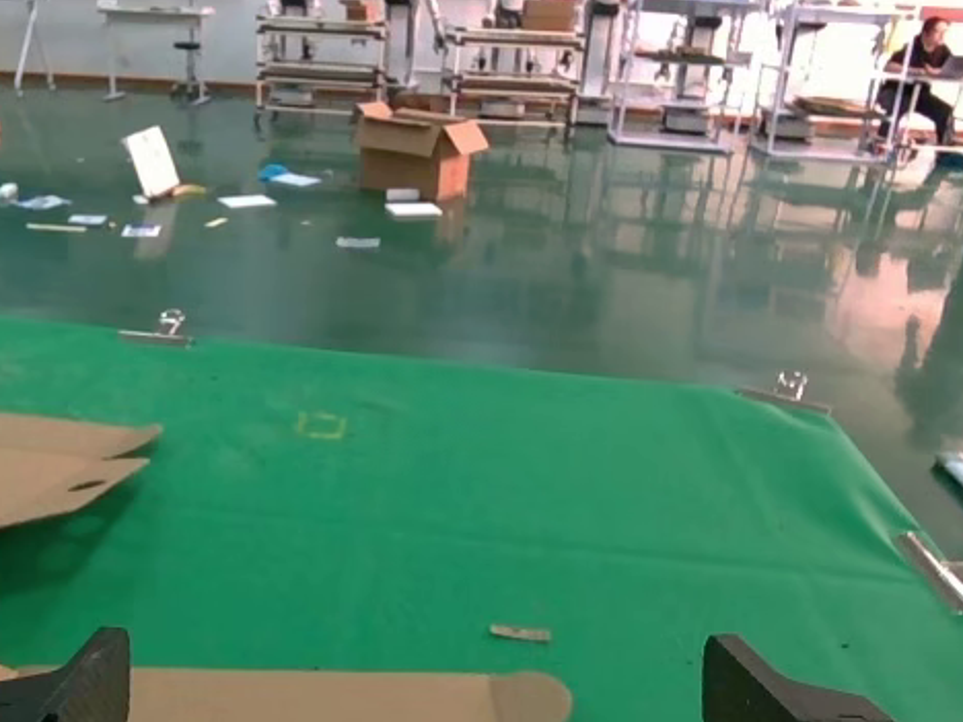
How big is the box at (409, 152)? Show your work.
Real size ≈ 61.8 cm
Endpoints: (356, 143), (468, 162)
Size in pixels = √((468 − 356)² + (162 − 143)²) = 114 px
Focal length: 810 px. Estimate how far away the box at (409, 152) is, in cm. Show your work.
Distance from the camera = focal length × real size / size in pixels = 810 × 61.8 / 114 = 439.1 cm
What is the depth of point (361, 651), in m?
0.433
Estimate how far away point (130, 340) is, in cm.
80.8
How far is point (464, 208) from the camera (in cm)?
415.9
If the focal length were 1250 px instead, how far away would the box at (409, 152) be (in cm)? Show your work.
Distance from the camera = focal length × real size / size in pixels = 1250 × 61.8 / 114 = 677.6 cm
